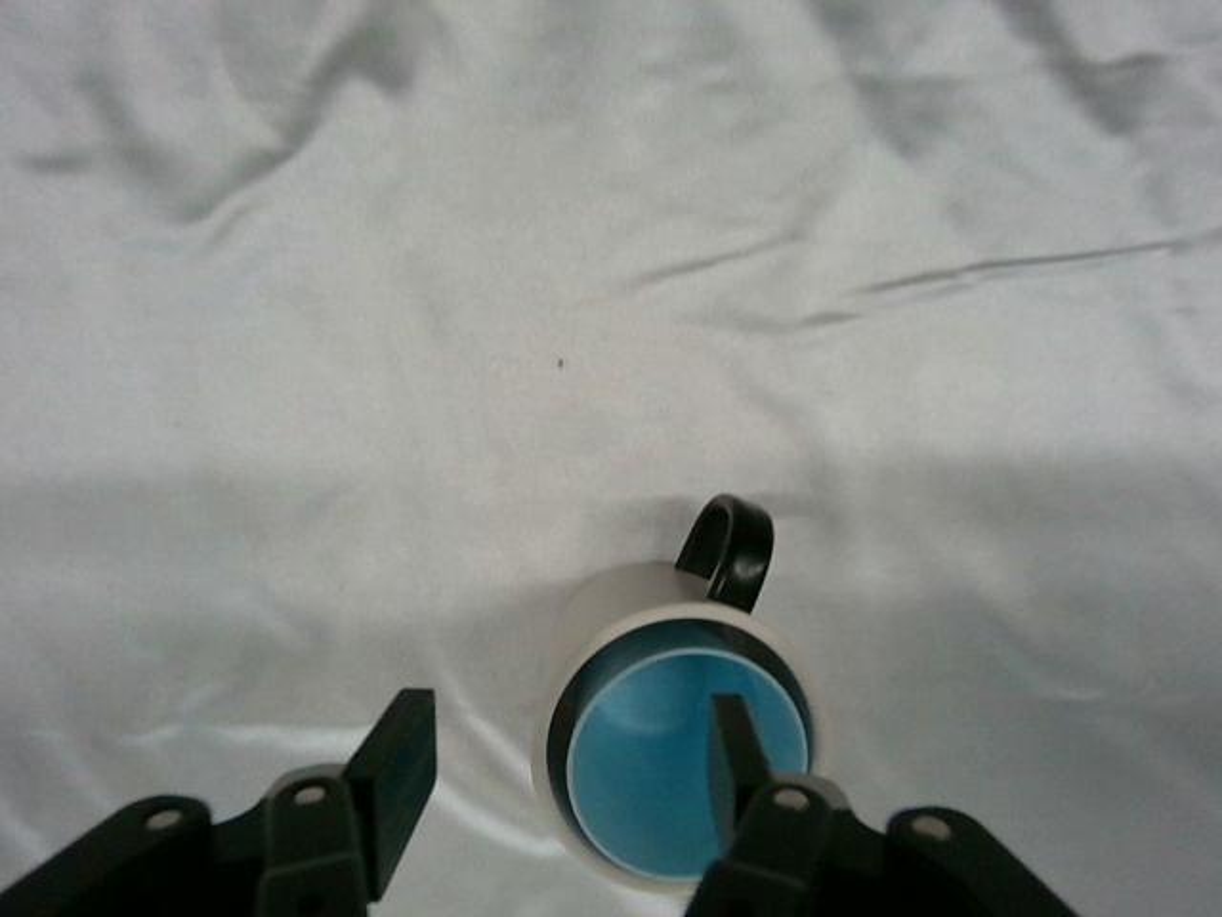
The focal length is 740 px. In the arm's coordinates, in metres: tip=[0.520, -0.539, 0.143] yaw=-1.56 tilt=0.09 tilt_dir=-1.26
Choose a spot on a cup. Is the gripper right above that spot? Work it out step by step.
Cup: pixel (655, 639)
Where the gripper would land: (566, 688)
Offset right in the image ≈ 0.025 m
Offset up in the image ≈ 0.010 m
Image right, in the arm's axes = (cos(yaw), sin(yaw)) = (cos(-1.56), sin(-1.56)) = (0.011, -1.000)
Image up, in the arm's axes = (-sin(yaw), cos(yaw)) = (1.000, 0.011)
Move = offset right · image right + offset up · image up = 0.025 · (0.011, -1.000) + 0.010 · (1.000, 0.011) = (0.010, -0.025) m
Goal = tip + move = (0.520, -0.539) + (0.010, -0.025) = (0.530, -0.564) m
Length of the move = √(0.010² + (-0.025)²) = 0.027 m
Lined up (within 0.02 m)? 0.027 ≥ 0.02, so no
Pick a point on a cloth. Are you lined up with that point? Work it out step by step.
Cloth: pixel (405, 304)
Where the gripper would land: (566, 688)
Offset right in the image ≈ -0.059 m
Offset up in the image ≈ 0.120 m
Image right, in the arm's axes = (cos(yaw), sin(yaw)) = (cos(-1.56), sin(-1.56)) = (0.011, -1.000)
Image up, in the arm's axes = (-sin(yaw), cos(yaw)) = (1.000, 0.011)
Move = offset right · image right + offset up · image up = -0.059 · (0.011, -1.000) + 0.120 · (1.000, 0.011) = (0.119, 0.060) m
Goal = tip + move = (0.520, -0.539) + (0.119, 0.060) = (0.639, -0.479) m
Length of the move = √(0.119² + 0.060²) = 0.133 m
Lined up (within 0.02 m)? 0.133 ≥ 0.02, so no
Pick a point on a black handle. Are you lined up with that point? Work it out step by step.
Black handle: pixel (728, 549)
Where the gripper would land: (566, 688)
Offset right in the image ≈ 0.053 m
Offset up in the image ≈ 0.029 m
Image right, in the arm's axes = (cos(yaw), sin(yaw)) = (cos(-1.56), sin(-1.56)) = (0.011, -1.000)
Image up, in the arm's axes = (-sin(yaw), cos(yaw)) = (1.000, 0.011)
Move = offset right · image right + offset up · image up = 0.053 · (0.011, -1.000) + 0.029 · (1.000, 0.011) = (0.030, -0.053) m
Goal = tip + move = (0.520, -0.539) + (0.030, -0.053) = (0.550, -0.592) m
Length of the move = √(0.030² + (-0.053)²) = 0.061 m
Lined up (within 0.02 m)? 0.061 ≥ 0.02, so no
